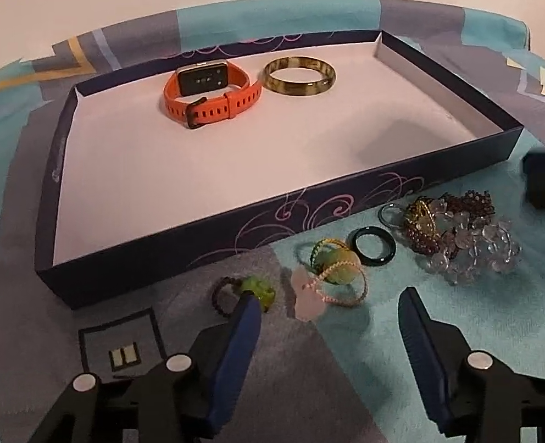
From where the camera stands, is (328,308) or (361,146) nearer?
(328,308)

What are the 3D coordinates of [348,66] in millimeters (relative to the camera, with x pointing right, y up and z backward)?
(68, 147, -290)

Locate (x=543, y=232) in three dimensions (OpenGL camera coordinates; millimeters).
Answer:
(166, -8, -159)

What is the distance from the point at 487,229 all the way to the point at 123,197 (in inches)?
8.03

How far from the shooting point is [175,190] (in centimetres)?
18.5

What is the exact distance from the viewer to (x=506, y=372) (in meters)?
0.061

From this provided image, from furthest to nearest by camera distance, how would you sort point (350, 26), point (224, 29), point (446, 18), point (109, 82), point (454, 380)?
point (446, 18) → point (350, 26) → point (224, 29) → point (109, 82) → point (454, 380)

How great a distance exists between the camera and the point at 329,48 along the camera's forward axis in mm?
288

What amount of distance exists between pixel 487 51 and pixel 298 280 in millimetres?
438

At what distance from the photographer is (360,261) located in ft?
0.505

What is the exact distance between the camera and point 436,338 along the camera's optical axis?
0.269 feet

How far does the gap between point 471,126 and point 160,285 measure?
245 millimetres

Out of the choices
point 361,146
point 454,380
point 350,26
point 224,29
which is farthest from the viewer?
point 350,26

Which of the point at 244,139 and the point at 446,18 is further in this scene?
the point at 446,18

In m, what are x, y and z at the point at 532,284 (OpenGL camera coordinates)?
(0.136, -0.036, -0.139)

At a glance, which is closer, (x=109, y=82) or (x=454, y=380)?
(x=454, y=380)

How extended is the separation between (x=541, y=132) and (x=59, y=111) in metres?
0.447

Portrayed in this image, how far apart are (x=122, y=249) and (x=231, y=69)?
7.04 inches

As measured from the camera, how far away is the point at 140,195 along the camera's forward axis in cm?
18.3

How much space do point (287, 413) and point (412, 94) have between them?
0.262 m

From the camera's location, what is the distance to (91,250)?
158mm

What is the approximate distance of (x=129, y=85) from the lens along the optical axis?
24.7 centimetres

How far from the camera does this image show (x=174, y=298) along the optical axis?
0.145 m
